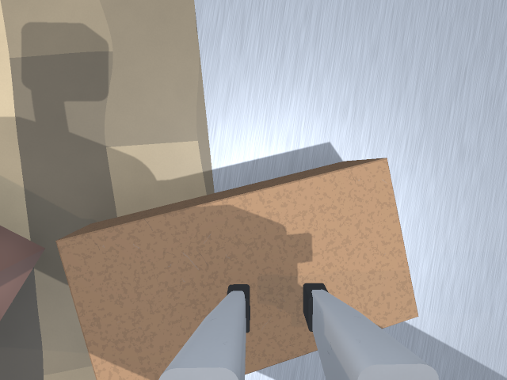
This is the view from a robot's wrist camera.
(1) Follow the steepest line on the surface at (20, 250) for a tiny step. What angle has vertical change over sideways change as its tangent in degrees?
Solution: 90
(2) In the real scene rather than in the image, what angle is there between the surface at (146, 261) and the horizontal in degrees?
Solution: 0
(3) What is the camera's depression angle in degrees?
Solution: 80
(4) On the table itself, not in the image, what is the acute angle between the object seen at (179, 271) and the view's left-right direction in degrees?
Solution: 13
